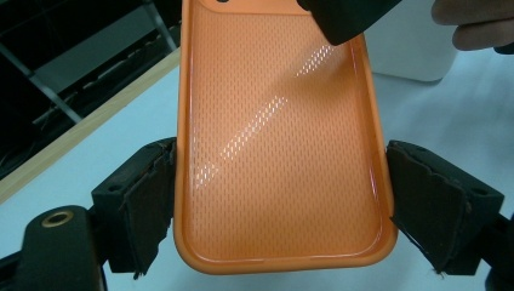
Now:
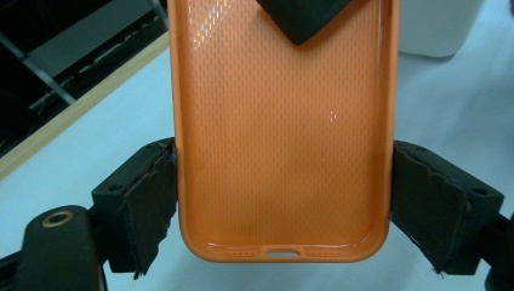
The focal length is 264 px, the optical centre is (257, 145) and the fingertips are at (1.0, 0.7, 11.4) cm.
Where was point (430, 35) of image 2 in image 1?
[417, 62]
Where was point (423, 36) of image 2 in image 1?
[411, 63]
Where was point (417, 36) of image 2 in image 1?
[405, 62]
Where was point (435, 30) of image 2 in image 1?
[422, 58]
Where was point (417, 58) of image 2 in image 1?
[406, 82]
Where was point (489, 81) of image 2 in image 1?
[473, 105]
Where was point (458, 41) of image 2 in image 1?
[443, 68]
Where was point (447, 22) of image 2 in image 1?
[432, 51]
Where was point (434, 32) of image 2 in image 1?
[421, 59]
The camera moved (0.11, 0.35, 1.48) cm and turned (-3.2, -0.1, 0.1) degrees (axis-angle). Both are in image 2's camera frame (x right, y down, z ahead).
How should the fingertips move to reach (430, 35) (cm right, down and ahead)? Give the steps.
In image 1: (417, 62)
Lens distortion: small
Corrected for the turn = (417, 62) rotated by (3.2, 0.1, -0.1) degrees = (421, 45)
Shift in y = 45 - 35 = 10 px
Pixels from centre = 45 - 145 = -100 px
Depth = (focal length * move down - pixels from centre * move ahead) / shift = (264 * 0.35 - (-100) * 1.48) / 10 = (92.4 - (-148)) / 10 = 240.4 / 10 = 24.0 cm
Right of the camera ~ 16.0 cm
Down from the camera ~ -10.1 cm
Offset = (right, down, depth) - fingertips = (16.0, -10.1, 24.0) - (1.0, 0.7, 11.4) = (15.0, -10.8, 12.6) cm
Between the fingers? no
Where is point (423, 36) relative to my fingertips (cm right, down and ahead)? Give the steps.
In image 1: (411, 63)
Lens distortion: small
Corrected for the turn = (411, 63) rotated by (3.2, 0.1, -0.1) degrees = (414, 46)
Shift in y = 46 - 36 = 10 px
Pixels from centre = 46 - 145 = -99 px
Depth = (focal length * move down - pixels from centre * move ahead) / shift = (264 * 0.35 - (-99) * 1.48) / 10 = (92.4 - (-146.52)) / 10 = 238.92 / 10 = 23.9 cm
Right of the camera ~ 15.2 cm
Down from the camera ~ -10.0 cm
Offset = (right, down, depth) - fingertips = (15.2, -10.0, 23.9) - (1.0, 0.7, 11.4) = (14.2, -10.7, 12.5) cm
Between the fingers? no
